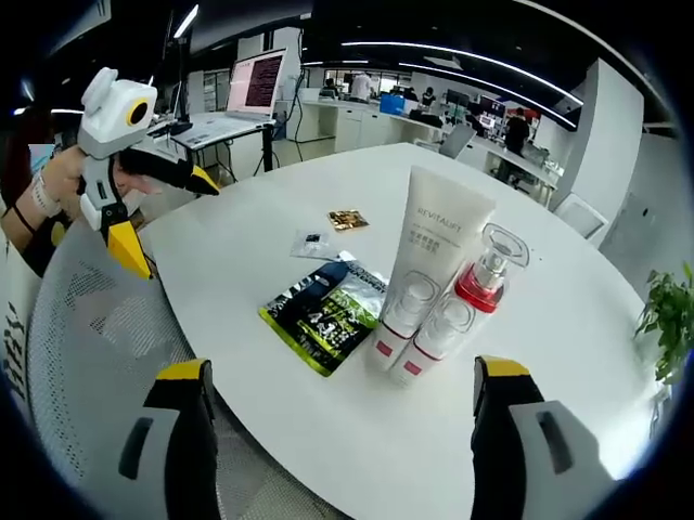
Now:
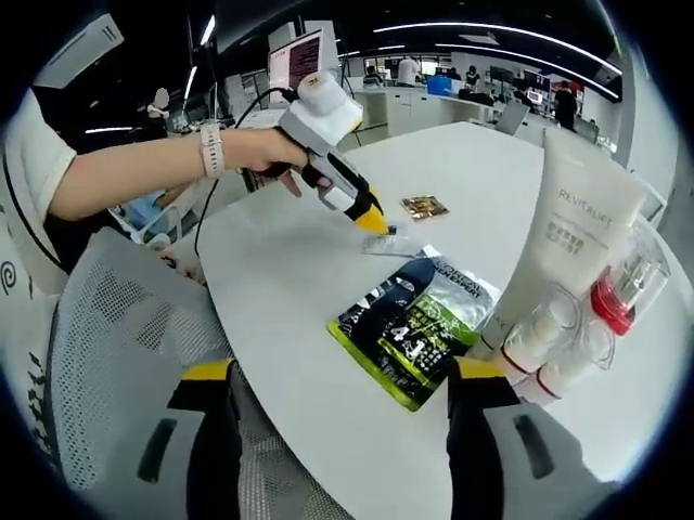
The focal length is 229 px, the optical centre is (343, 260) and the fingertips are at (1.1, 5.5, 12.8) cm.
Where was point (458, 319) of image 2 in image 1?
[363, 308]
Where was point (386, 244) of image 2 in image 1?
[310, 249]
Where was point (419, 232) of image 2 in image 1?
[338, 240]
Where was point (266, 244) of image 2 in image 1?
[210, 244]
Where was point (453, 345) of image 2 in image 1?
[359, 328]
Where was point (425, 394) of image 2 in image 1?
[335, 364]
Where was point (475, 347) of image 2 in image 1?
[377, 329]
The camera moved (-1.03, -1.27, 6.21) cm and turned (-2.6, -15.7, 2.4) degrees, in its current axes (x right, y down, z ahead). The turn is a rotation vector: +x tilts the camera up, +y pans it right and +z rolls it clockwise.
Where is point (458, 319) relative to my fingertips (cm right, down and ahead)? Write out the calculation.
Match in image 1: (363, 308)
Lens distortion: too large to triangulate
Depth by eye ~ 19.7 cm
Right of the camera ~ 11.1 cm
Down from the camera ~ 5.7 cm
Offset = (right, down, depth) - fingertips = (11.1, 5.7, 19.7) - (1.1, 5.5, 12.8) = (10.0, 0.2, 6.9) cm
If I closed now, would that point be between the fingertips? no
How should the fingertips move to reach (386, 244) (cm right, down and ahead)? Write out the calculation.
Match in image 1: (310, 249)
Lens distortion: small
Corrected for the turn = (310, 249) rotated by (2.6, 15.7, -2.4) degrees = (372, 239)
Disparity in x = 372 - 386 = -14 px
Pixels from centre = 372 - 343 = 29 px
Depth = (focal length * move right - pixels from centre * move ahead) / disparity = (229 * (-1.03) - 29 * 6.21) / (-14) = (-235.87 - 180.09) / (-14) = -415.96 / (-14) = 29.7 cm
Right of the camera = (x - centre x) * depth / focal length = (386 - 343) * 29.7 / 229 = 5.6 cm
Down from the camera = (y - centre y) * depth / focal length = (244 - 260) * 29.7 / 229 = -2.1 cm
Offset = (right, down, depth) - fingertips = (5.6, -2.1, 29.7) - (1.1, 5.5, 12.8) = (4.5, -7.6, 16.9) cm
If I closed now, would that point be between the fingertips? no
